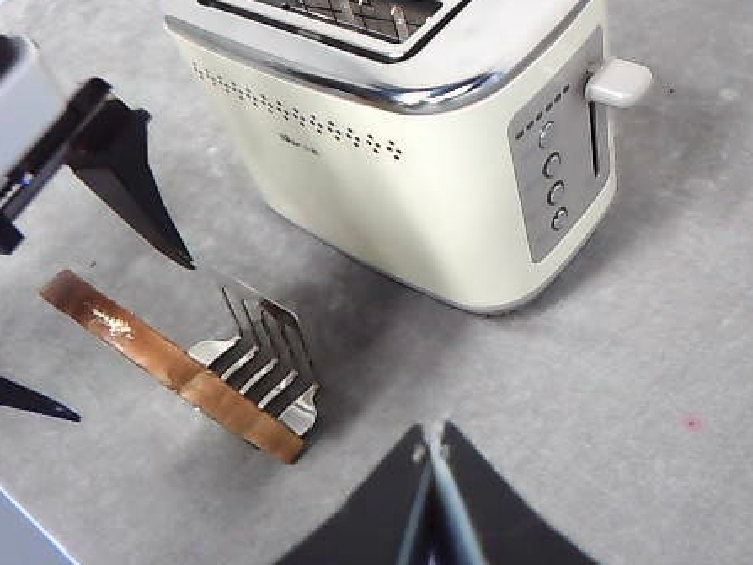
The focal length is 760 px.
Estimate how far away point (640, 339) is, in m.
0.446
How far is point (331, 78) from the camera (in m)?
0.365
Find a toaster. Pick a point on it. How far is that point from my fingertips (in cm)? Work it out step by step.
Where the fingertips would meet: at (438, 478), depth ≈ 12.3 cm
Toaster: at (401, 80), depth ≈ 34.7 cm
Forward = object depth - fingertip depth = 34.7 - 12.3 = 22.4 cm
Right of the fingertips ≈ -1.5 cm
Down from the fingertips ≈ -12.8 cm
Straight-line distance = √(forward² + right² + down²) = √(22.4² + (-1.5)² + (-12.8)²) = 25.8 cm
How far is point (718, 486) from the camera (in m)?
0.386
